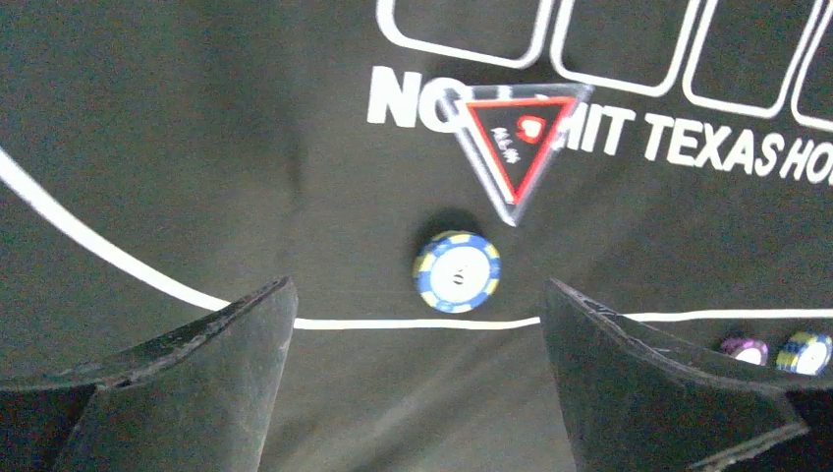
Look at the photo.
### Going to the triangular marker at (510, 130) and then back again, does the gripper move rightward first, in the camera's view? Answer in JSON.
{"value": "yes"}

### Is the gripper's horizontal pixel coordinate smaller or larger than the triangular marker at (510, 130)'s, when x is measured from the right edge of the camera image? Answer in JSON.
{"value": "larger"}

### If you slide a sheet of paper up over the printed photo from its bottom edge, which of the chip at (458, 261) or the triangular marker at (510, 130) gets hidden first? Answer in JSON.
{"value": "the chip"}

